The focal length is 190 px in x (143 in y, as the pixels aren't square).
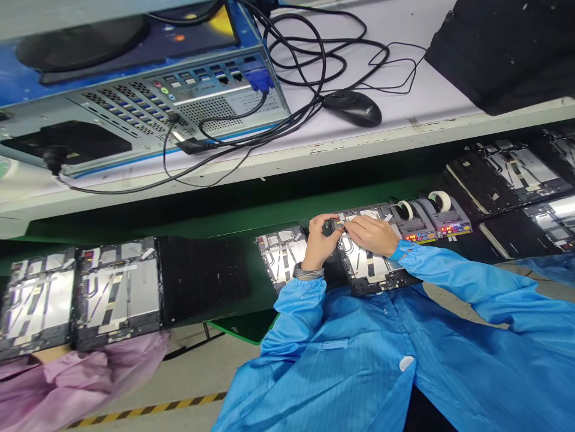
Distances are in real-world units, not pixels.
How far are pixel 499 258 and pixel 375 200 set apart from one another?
484 millimetres

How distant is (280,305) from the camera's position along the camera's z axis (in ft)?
1.220

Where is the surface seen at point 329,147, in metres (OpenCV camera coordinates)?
(0.075, -0.159, 0.324)

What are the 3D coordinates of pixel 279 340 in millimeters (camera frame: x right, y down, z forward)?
(-11, 296, 349)

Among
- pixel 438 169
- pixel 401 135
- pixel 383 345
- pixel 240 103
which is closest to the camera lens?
pixel 383 345

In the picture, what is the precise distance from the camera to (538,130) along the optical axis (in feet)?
1.159

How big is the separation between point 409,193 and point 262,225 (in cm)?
60.7

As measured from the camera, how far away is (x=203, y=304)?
543 mm

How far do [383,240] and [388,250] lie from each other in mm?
36

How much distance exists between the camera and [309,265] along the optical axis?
380 mm

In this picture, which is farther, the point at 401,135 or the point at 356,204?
the point at 356,204

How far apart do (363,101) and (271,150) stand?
7.58 inches

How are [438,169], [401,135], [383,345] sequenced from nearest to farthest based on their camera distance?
[383,345] < [401,135] < [438,169]

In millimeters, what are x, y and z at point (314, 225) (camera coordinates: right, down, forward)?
(63, 29, 418)

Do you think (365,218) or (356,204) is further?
(356,204)

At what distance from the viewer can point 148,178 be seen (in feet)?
1.360

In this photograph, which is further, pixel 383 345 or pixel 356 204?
pixel 356 204

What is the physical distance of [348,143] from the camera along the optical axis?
1.038 feet

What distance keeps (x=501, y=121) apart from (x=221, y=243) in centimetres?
81.6

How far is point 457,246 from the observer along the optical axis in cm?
54.9

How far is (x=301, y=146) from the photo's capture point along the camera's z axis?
1.115ft

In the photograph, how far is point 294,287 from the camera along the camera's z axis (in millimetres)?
373

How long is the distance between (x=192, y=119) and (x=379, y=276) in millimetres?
514
